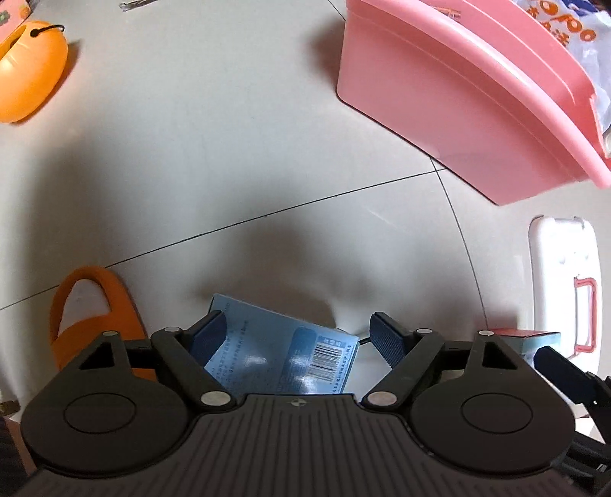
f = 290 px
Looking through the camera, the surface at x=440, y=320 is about 9.5 in away.
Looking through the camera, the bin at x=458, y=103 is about 7.0 in away.
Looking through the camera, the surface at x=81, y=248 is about 9.1 in away.
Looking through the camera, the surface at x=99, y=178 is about 9.7 in away.
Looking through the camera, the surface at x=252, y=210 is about 9.8 in away.
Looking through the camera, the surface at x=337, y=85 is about 11.0 in away.
